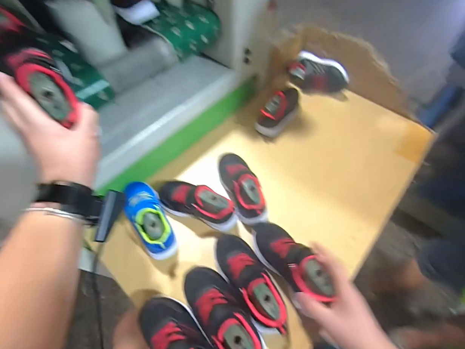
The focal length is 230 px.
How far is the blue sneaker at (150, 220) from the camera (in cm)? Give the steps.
Edge pixels: (132, 182), (165, 259)
Actual size across the view ≈ 17.1 cm
Size in pixels = √((165 − 132)² + (259 − 182)²) = 84 px
Depth = focal length × actual size / size in pixels = 230 × 17.1 / 84 = 46.8 cm
